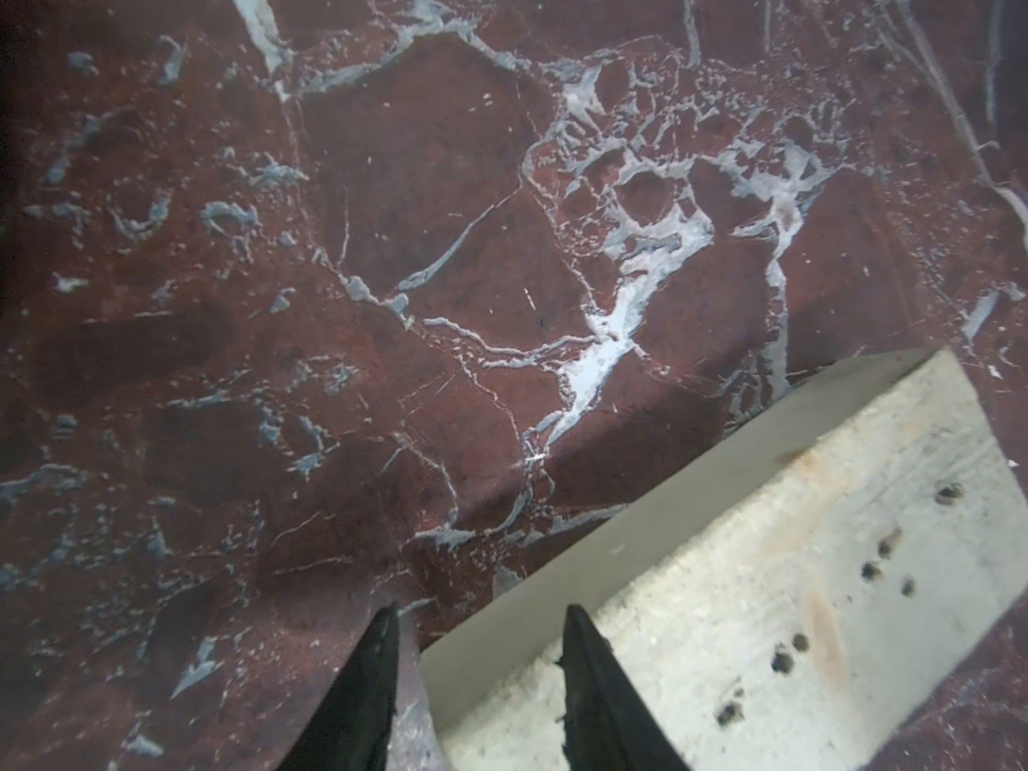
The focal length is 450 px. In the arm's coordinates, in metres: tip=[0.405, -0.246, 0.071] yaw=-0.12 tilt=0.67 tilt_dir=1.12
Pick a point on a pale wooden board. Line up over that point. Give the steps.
Pale wooden board: at (764, 579)
Going straight down, the gripper lands at: (440, 563)
Offset right in the picture ≈ 0.087 m
Offset up in the picture ≈ -0.001 m
Picture right, in the arm's axes = (cos(yaw), sin(yaw)) = (cos(-0.12), sin(-0.12)) = (0.993, -0.120)
Picture up, in the arm's axes = (-sin(yaw), cos(yaw)) = (0.120, 0.993)
Move = offset right · picture right + offset up · picture up = 0.087 · (0.993, -0.120) + (-0.001) · (0.120, 0.993) = (0.086, -0.011) m
Goal = tip + move = (0.405, -0.246) + (0.086, -0.011) = (0.491, -0.257) m
Length of the move = √(0.086² + (-0.011)²) = 0.087 m
Already lined up (within 0.02 m)? 0.087 ≥ 0.02, so no
